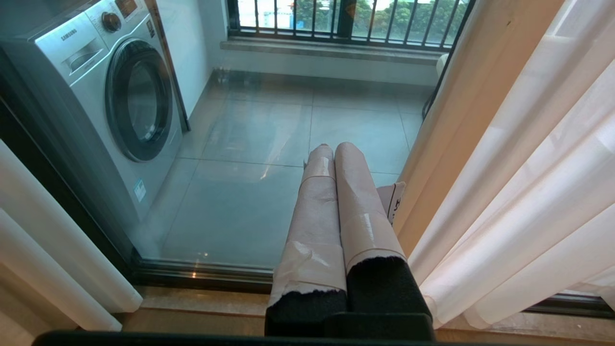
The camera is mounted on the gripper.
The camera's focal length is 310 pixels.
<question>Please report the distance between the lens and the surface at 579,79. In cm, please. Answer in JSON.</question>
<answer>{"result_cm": 43.7}</answer>
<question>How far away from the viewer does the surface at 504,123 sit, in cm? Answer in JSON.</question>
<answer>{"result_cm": 49.8}</answer>
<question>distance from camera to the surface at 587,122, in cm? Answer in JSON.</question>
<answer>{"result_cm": 50.6}</answer>
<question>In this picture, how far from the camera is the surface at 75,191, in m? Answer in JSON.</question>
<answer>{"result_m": 0.798}</answer>
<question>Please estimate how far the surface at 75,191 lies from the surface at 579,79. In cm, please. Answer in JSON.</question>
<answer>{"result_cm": 107.5}</answer>
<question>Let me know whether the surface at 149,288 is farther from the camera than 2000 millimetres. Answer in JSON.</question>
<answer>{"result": false}</answer>
